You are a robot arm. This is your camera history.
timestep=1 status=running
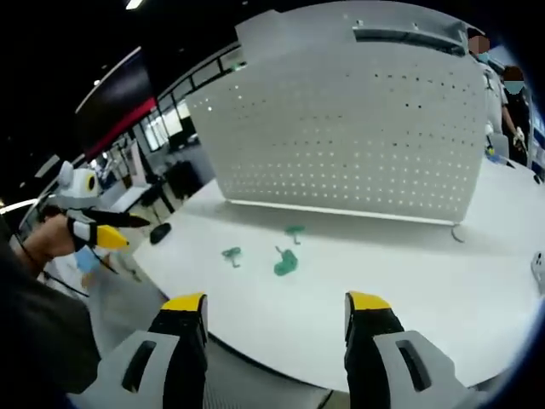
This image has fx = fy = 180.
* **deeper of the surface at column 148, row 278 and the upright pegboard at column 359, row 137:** surface at column 148, row 278
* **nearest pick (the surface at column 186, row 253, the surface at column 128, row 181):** surface at column 186, row 253
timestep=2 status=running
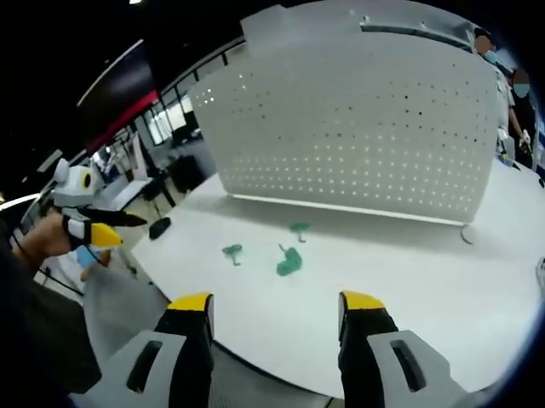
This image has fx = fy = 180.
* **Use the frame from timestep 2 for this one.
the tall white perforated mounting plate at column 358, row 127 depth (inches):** 10.7
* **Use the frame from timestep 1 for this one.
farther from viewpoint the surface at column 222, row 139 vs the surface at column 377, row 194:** surface at column 222, row 139
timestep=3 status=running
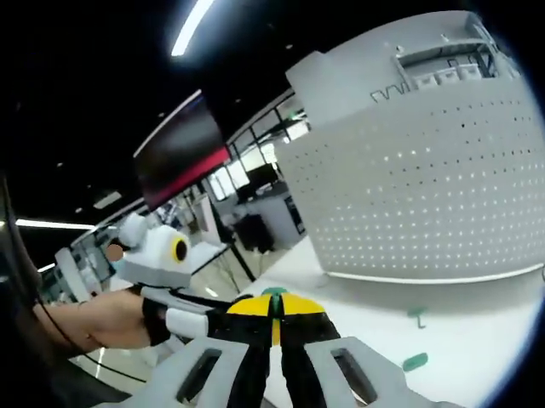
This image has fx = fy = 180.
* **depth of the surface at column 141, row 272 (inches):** 4.9
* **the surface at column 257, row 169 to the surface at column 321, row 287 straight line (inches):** 110.8
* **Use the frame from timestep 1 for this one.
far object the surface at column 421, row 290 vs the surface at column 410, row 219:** surface at column 410, row 219
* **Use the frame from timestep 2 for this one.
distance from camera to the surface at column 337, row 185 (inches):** 14.7
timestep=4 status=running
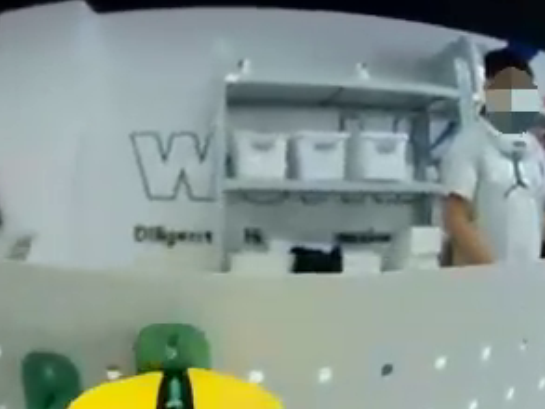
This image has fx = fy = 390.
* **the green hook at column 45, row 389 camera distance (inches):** 4.8
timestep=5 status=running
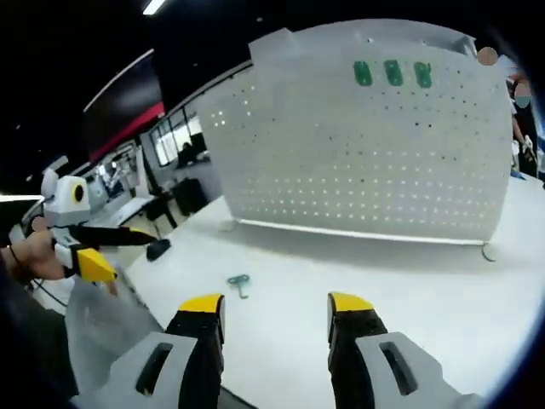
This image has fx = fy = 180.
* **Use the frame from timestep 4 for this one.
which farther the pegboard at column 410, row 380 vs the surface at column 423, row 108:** surface at column 423, row 108
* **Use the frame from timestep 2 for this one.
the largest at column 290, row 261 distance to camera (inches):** 12.7
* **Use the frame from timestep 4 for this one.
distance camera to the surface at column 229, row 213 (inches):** 100.3
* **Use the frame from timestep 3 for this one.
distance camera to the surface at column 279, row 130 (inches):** 153.7
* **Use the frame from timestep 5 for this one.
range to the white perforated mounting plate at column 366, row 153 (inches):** 10.5
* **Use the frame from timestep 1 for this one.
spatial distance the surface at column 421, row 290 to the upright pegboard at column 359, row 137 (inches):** 11.9
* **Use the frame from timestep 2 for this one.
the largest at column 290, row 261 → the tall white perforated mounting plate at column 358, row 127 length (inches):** 10.8
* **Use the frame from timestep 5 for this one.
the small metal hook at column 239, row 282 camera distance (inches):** 12.5
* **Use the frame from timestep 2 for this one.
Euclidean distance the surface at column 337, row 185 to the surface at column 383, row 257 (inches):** 7.1
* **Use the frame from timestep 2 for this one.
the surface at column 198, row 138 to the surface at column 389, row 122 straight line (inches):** 108.3
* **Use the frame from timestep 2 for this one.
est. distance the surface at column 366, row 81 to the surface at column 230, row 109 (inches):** 11.7
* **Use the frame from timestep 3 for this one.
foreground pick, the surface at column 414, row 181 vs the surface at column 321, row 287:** surface at column 414, row 181
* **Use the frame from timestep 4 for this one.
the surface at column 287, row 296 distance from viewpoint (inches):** 5.3
